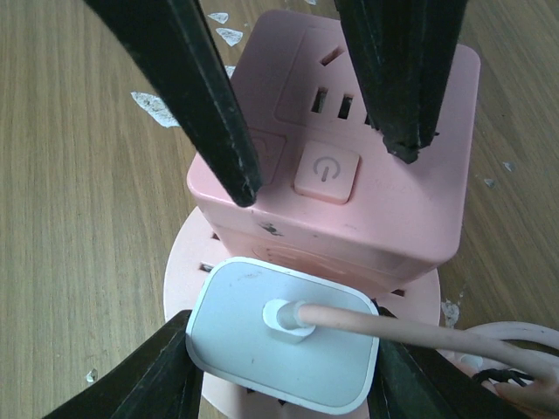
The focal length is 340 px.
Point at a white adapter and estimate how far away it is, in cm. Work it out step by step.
Position in the image: (319, 368)
Edges: (195, 306), (374, 362)
Apparent span = sqrt((374 - 195)**2 + (362 - 306)**2) = 188 px
Actual span ~ 4.2 cm
Depth = focal length * actual span / apparent span = 340 * 4.2 / 188 = 7.6 cm
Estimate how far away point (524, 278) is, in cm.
15.2
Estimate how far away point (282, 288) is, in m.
0.082
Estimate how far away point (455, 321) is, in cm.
14.6
